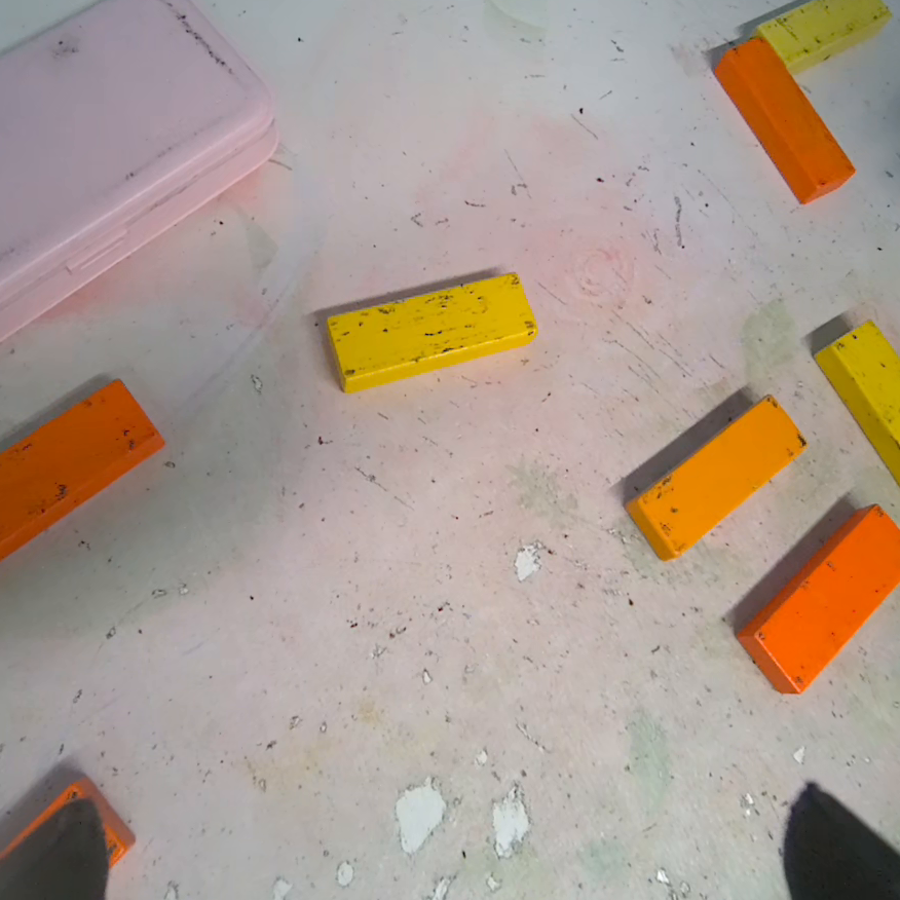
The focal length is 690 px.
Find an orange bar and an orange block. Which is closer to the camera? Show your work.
Orange bar: at (757, 81), depth ≈ 36.5 cm
Orange block: at (805, 625), depth ≈ 29.1 cm
Comparison: 29.1 < 36.5
Closer to the camera: orange block
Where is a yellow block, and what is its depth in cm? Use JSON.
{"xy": [888, 403], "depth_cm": 32.6}
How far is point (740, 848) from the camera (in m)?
0.275
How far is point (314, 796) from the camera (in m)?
0.255
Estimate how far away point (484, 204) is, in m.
0.336
